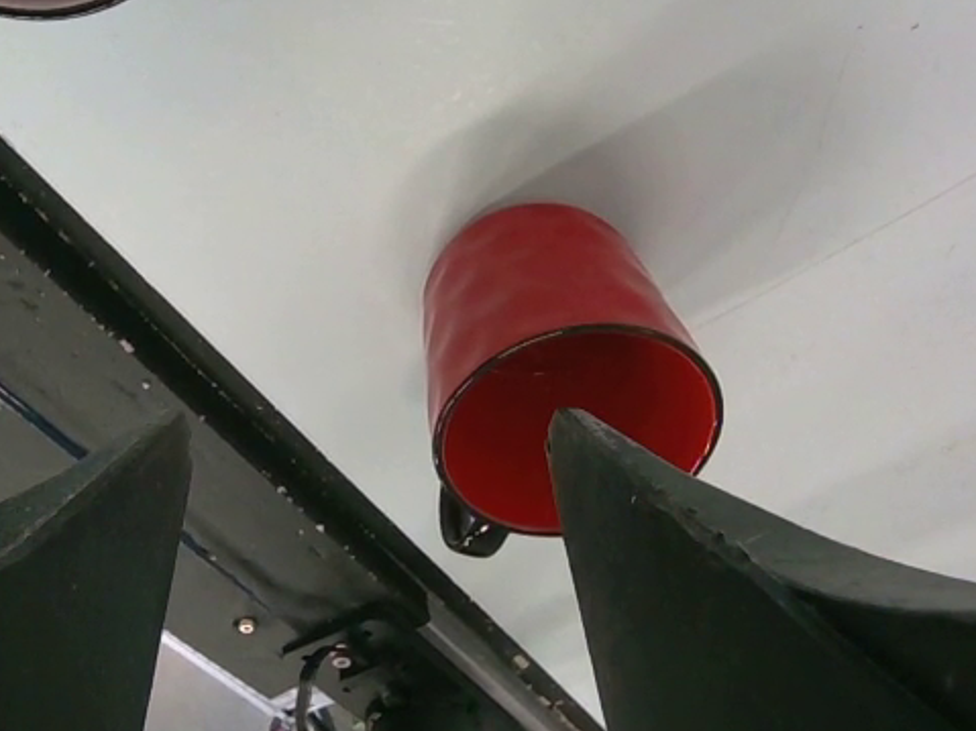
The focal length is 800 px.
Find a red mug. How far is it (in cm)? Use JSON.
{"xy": [549, 320], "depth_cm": 22.5}
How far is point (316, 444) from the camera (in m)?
0.36
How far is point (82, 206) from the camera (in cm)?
28.6
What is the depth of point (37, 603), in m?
0.08
